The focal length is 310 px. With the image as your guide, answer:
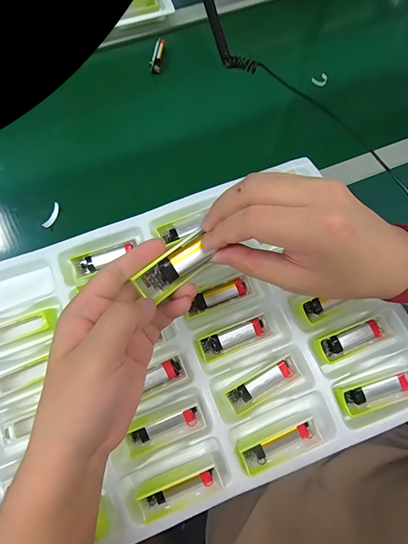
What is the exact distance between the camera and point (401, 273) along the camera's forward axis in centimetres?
20.5

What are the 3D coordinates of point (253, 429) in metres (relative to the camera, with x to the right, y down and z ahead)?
(0.051, 0.163, 0.321)

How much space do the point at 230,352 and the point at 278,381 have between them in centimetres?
5.6

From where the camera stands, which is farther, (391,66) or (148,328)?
(391,66)

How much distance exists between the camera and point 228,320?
1.110 ft

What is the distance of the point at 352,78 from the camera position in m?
1.346

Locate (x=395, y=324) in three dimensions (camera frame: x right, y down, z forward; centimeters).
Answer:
(20.5, 5.6, 33.3)

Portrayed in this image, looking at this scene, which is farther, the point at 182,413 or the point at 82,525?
the point at 182,413

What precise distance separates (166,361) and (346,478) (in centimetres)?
20.6

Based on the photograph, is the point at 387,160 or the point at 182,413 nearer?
the point at 182,413

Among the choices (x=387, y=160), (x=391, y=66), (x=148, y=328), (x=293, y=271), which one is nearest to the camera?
(x=293, y=271)

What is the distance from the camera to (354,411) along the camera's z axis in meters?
0.311

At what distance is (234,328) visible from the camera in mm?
335

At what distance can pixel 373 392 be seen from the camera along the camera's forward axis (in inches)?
12.28

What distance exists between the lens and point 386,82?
132.2 centimetres

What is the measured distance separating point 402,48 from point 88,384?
60.15 inches

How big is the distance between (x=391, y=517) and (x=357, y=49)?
1.490 m

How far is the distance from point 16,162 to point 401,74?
1464 mm

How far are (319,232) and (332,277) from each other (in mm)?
42

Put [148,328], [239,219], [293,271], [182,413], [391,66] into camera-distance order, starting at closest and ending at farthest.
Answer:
[239,219]
[293,271]
[148,328]
[182,413]
[391,66]

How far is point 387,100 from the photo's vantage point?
140.4cm

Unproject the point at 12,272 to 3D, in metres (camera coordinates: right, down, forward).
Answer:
(-0.222, 0.000, 0.359)

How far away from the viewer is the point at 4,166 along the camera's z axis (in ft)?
1.753
